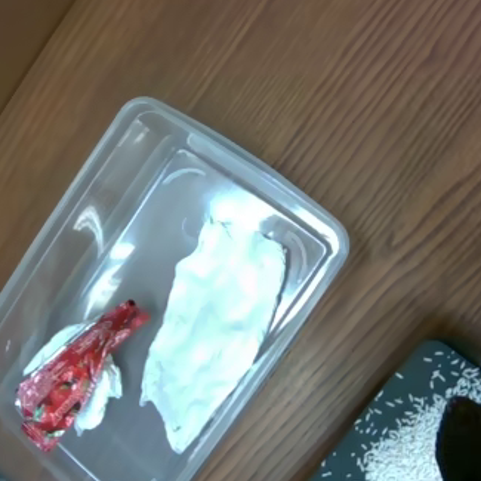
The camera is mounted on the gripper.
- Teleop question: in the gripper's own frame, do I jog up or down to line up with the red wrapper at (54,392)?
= Down.
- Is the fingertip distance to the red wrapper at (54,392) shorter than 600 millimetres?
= Yep.
